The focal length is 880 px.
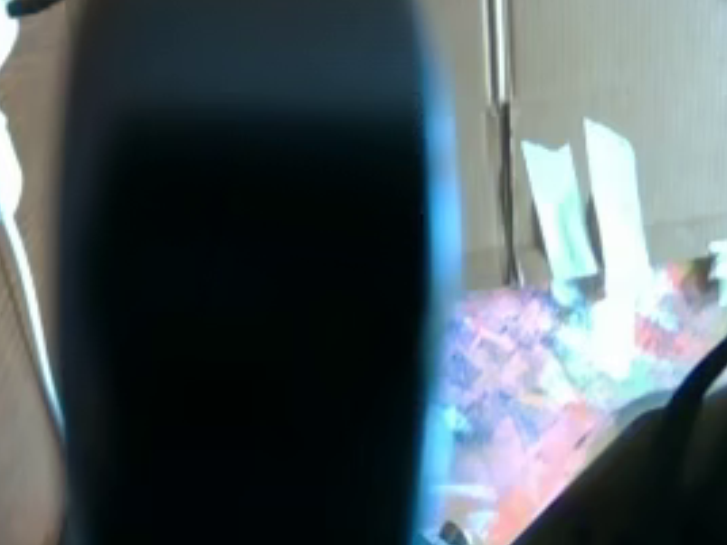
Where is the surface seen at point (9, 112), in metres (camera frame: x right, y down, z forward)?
(-0.261, -0.118, 0.622)

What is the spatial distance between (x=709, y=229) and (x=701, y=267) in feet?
0.16

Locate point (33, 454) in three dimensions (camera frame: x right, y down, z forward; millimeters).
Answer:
(-222, 123, 569)

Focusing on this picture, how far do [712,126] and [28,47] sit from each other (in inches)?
28.98

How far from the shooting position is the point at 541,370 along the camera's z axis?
115.9 centimetres

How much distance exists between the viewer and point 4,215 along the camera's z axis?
1.715 feet

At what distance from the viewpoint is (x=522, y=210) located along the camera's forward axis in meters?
1.05

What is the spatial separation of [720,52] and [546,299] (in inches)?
12.99

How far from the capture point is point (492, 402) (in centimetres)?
117.5

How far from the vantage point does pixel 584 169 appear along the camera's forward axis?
1.03 m

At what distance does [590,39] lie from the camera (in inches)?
38.08

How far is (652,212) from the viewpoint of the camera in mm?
1072

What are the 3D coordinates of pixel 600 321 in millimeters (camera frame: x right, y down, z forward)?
(287, 60, 1133)

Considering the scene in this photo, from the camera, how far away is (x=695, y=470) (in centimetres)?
19.5

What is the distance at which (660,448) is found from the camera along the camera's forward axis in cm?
21.0

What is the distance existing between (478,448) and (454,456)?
3.4 centimetres
